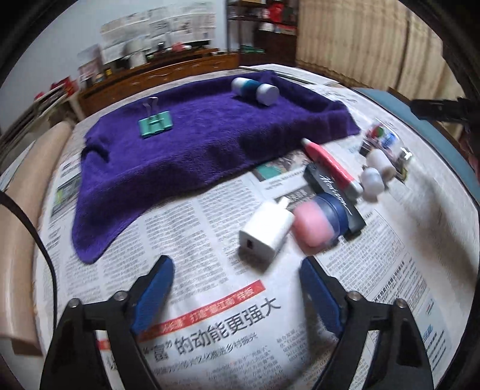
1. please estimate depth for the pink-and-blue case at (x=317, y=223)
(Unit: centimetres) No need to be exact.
12 cm
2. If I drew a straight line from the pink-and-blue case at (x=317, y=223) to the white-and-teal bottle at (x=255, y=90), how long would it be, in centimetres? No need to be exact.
23 cm
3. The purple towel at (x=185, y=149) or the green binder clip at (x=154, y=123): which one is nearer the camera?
the purple towel
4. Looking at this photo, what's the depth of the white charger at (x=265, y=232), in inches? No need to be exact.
4 in
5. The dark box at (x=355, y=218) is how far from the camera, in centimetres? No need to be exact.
13 cm
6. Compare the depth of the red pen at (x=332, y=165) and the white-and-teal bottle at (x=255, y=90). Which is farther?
the white-and-teal bottle
